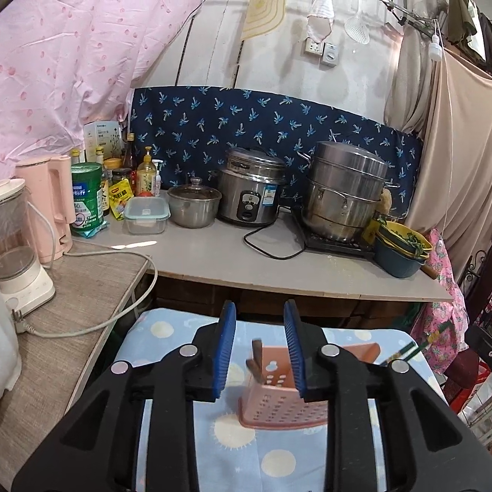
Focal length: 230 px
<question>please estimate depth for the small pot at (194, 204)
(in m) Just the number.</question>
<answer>0.722</answer>
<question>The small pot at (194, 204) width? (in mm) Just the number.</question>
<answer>174</answer>
